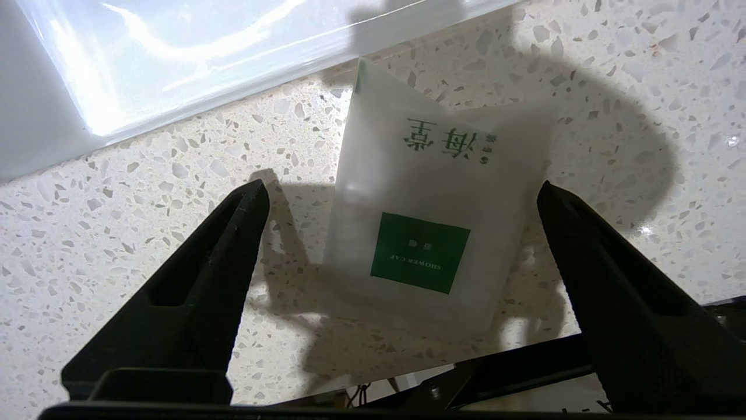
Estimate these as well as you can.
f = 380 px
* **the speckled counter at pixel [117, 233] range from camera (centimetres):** 14
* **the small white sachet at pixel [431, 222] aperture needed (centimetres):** 7
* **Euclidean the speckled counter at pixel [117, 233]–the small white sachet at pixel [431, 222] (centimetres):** 12
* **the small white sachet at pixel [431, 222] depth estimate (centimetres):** 13
